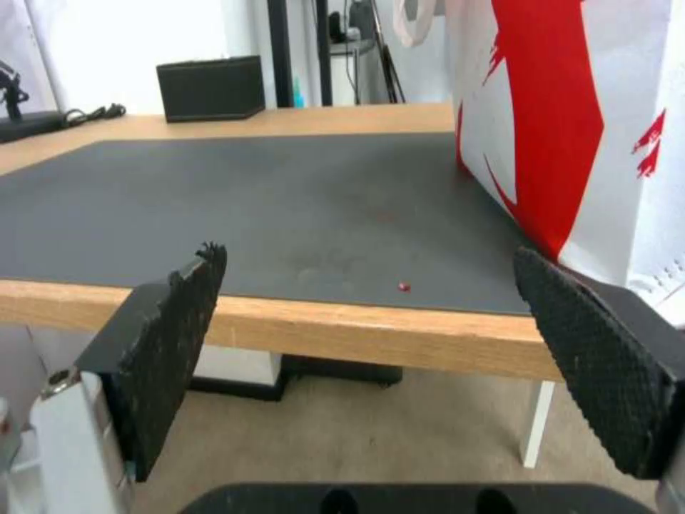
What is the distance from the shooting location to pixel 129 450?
0.252 ft

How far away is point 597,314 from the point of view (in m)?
0.087

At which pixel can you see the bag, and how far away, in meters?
(570, 121), 0.196 meters

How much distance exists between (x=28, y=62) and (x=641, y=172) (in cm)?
129.7

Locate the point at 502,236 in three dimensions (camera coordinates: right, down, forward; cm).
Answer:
(14.2, -1.4, 30.9)

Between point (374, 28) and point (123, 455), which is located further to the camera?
point (374, 28)

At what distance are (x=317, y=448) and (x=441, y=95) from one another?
2.546 metres

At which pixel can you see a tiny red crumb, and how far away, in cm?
(403, 287), 26.2 cm

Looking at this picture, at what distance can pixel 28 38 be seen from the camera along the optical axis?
0.904m

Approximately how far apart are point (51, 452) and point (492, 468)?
1.150m

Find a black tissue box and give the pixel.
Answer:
(210, 86)

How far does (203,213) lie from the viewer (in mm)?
390

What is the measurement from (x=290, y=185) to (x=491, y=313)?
0.279m

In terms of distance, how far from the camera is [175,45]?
0.881m

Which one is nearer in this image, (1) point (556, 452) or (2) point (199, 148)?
(2) point (199, 148)

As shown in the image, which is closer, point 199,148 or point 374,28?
point 199,148

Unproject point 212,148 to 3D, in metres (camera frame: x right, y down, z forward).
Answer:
(-0.225, -0.139, 0.594)

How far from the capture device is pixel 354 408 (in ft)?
3.904

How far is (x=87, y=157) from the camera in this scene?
0.607 m

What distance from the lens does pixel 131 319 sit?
0.280ft
